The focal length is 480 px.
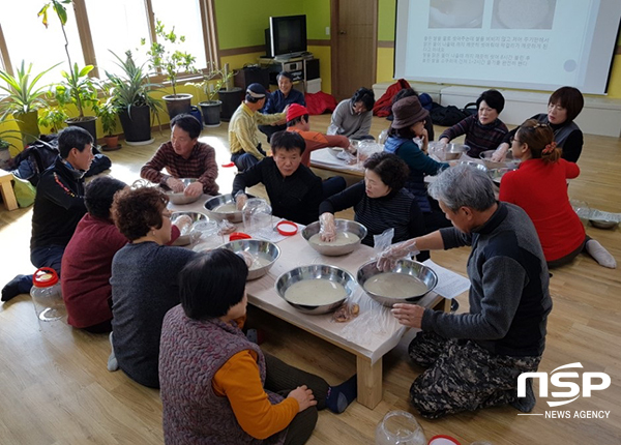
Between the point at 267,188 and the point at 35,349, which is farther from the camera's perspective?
the point at 267,188

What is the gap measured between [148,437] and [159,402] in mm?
171

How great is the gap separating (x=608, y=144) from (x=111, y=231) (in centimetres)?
545

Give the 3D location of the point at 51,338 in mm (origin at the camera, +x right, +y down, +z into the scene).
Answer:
(-1318, 592, 2447)

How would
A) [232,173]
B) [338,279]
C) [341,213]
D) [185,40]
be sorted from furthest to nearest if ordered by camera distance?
[185,40] → [232,173] → [341,213] → [338,279]

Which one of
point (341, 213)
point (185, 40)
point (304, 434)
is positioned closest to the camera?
point (304, 434)

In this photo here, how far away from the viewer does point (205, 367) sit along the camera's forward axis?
1.24 meters

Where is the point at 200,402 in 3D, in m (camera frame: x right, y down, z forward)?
(-0.29, 0.47, 1.27)

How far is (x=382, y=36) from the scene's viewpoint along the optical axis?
750 centimetres

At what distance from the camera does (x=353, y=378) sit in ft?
6.54

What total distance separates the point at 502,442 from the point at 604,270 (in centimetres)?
167

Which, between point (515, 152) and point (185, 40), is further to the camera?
point (185, 40)

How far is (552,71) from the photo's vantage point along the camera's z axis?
20.2 ft

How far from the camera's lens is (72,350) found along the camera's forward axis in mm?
2357

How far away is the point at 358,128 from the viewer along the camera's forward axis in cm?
423

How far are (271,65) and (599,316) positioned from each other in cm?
620

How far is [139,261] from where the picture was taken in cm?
176

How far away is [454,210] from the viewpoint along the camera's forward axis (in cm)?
162

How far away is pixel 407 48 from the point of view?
728 centimetres

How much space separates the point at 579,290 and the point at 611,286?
20cm

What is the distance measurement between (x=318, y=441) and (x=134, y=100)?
5314 millimetres

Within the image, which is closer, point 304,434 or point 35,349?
point 304,434

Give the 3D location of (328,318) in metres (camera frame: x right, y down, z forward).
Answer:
(0.07, 0.37, 1.84)
